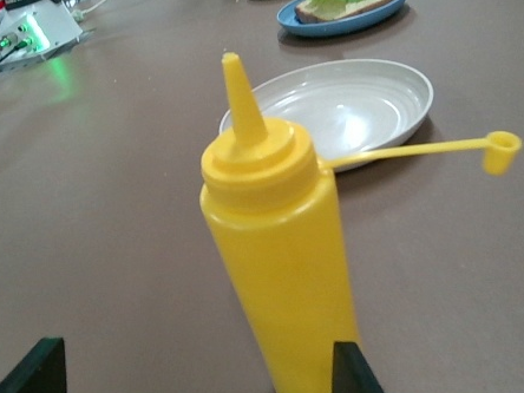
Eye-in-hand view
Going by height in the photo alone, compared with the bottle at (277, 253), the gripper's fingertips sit lower.
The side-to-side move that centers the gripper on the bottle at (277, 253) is 25 mm right.
